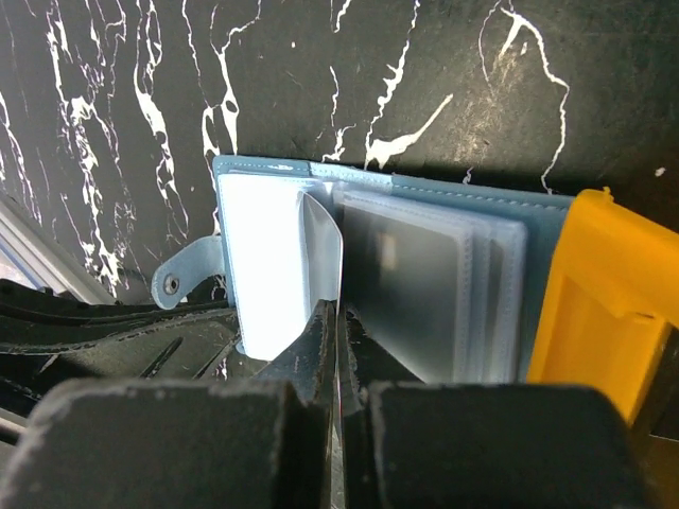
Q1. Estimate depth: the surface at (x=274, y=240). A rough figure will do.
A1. 0.18 meters

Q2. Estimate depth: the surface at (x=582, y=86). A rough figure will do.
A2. 0.10 meters

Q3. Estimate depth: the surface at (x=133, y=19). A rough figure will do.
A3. 0.19 meters

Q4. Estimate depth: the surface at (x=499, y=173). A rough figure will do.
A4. 0.12 meters

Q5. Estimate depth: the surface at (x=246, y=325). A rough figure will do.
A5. 0.20 meters

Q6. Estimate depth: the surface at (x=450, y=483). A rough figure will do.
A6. 0.03 meters

